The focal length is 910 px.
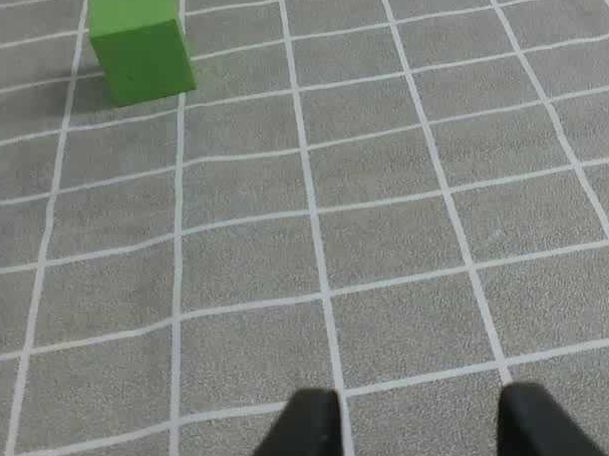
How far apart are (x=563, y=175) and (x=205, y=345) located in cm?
14.1

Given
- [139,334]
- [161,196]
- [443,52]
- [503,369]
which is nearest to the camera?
[503,369]

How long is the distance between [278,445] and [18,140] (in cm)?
32.0

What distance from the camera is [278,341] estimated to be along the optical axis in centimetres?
28.8

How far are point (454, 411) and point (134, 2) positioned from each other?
22.8cm

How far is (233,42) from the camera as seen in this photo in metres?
0.42

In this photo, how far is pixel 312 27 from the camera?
1.391 ft

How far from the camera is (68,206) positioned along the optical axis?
13.94 inches

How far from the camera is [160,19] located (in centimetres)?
37.6

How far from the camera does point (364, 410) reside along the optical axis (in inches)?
10.39

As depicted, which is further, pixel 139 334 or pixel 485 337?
pixel 139 334

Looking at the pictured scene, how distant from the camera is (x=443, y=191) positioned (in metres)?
0.33

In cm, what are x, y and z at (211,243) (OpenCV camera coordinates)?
(-3.3, 0.5, 32.6)

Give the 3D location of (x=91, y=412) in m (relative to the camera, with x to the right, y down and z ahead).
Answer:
(-0.063, 0.055, 0.280)

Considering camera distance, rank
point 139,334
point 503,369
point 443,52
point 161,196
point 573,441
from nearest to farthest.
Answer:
point 573,441, point 503,369, point 139,334, point 161,196, point 443,52

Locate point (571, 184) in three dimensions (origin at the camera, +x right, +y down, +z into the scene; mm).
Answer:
(96, -15, 320)

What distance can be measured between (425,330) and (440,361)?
1.3cm

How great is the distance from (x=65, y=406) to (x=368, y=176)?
13.3 centimetres

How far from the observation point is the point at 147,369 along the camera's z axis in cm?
28.9

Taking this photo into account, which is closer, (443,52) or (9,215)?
(9,215)

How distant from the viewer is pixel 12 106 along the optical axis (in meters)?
0.41

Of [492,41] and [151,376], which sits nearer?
[151,376]

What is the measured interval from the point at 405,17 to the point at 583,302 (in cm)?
18.8
